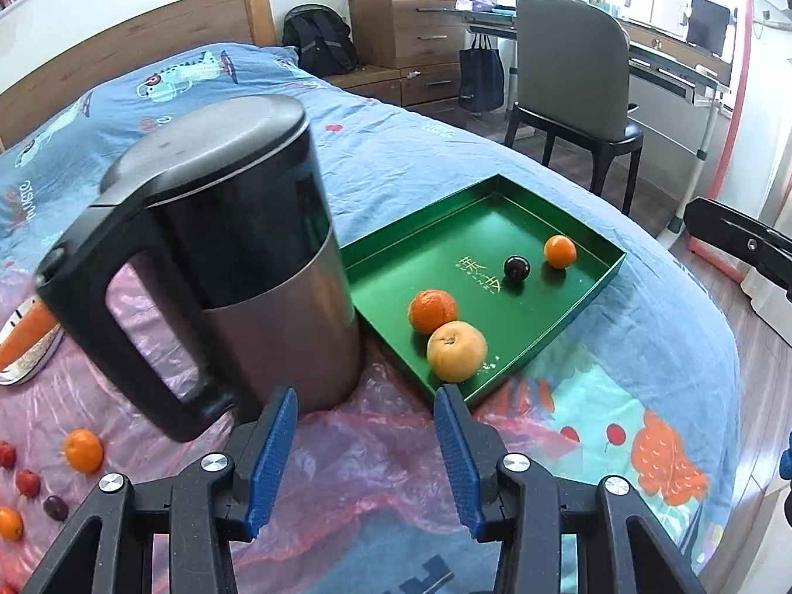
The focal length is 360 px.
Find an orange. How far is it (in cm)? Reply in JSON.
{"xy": [433, 309], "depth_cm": 31.6}
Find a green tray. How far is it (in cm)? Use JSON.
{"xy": [452, 246], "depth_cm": 42.3}
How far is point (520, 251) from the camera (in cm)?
40.6
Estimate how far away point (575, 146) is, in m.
1.686
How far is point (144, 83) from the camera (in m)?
0.921
